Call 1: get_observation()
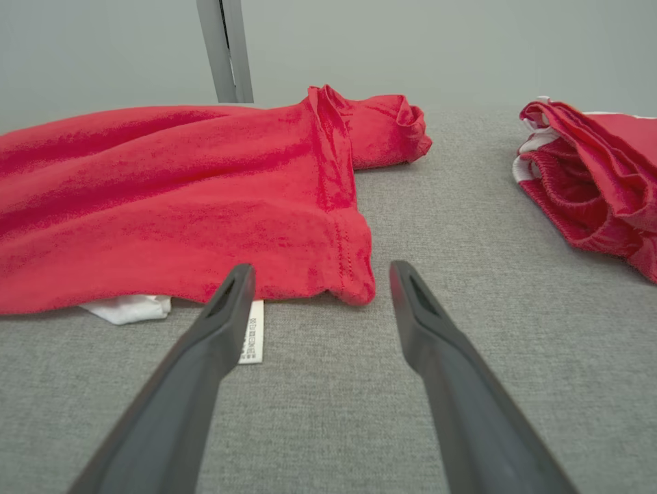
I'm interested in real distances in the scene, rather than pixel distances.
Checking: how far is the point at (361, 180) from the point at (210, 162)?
The point at (361, 180) and the point at (210, 162) sit about 10.5 cm from each other.
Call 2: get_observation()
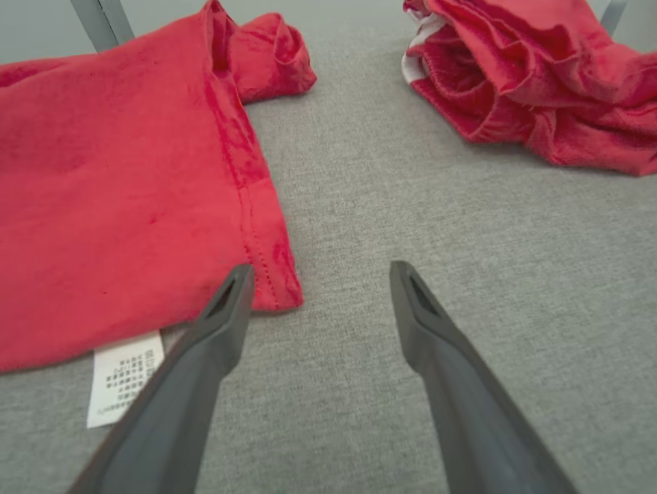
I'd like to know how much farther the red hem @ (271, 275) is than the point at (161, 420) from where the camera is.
Relative to the camera, the red hem @ (271, 275) is deeper than the point at (161, 420) by 6.9 cm.
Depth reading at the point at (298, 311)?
The point at (298, 311) lies at roughly 13.0 cm from the camera.
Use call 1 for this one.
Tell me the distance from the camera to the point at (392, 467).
The point at (392, 467) has a depth from the camera of 12.6 cm.
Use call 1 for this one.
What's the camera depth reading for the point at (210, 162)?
From the lens, the point at (210, 162) is about 21.3 cm away.
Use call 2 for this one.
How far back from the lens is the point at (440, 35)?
The z-distance from the camera to the point at (440, 35) is 20.3 cm.
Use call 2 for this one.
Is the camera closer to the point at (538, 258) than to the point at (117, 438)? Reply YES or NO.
NO.
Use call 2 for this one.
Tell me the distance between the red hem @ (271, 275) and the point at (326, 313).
The segment joining the red hem @ (271, 275) and the point at (326, 313) has a length of 2.6 cm.
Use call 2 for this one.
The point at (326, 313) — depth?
The point at (326, 313) has a depth from the camera of 13.0 cm.
